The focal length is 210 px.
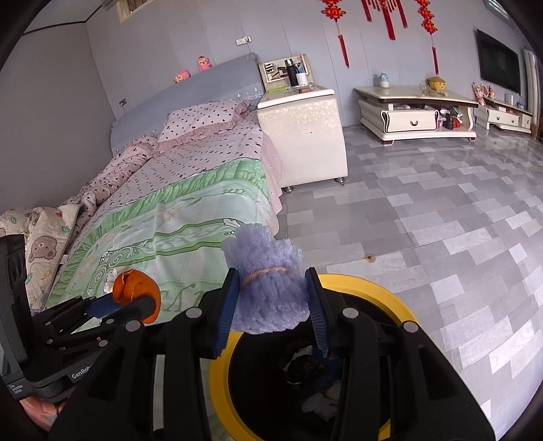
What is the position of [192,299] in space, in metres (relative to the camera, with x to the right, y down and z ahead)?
(-0.143, 0.143, 0.338)

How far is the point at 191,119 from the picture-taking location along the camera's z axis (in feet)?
4.908

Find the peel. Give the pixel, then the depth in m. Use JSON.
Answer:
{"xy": [136, 288], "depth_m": 0.149}

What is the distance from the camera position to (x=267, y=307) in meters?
0.116

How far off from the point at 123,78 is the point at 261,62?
1.786m

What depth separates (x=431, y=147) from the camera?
54.86 inches

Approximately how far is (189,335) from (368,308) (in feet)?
0.872

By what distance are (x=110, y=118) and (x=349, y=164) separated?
9.676 ft

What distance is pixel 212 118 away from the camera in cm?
142.1

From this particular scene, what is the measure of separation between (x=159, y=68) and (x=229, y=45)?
0.865 meters

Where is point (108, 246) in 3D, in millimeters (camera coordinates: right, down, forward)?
(-650, 102, 633)

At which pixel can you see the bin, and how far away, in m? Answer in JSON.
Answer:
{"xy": [384, 290], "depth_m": 0.242}

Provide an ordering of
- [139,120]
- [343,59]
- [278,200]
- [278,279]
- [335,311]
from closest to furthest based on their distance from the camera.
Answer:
[335,311] → [278,279] → [278,200] → [343,59] → [139,120]

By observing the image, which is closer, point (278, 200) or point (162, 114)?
point (278, 200)

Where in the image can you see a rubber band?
(268,282)

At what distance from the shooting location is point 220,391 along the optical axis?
0.188 metres

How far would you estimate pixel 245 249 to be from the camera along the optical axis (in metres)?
0.133

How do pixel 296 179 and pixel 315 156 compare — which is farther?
pixel 296 179

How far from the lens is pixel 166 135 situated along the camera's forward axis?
59.97 inches

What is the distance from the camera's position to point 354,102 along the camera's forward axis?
6.270 feet
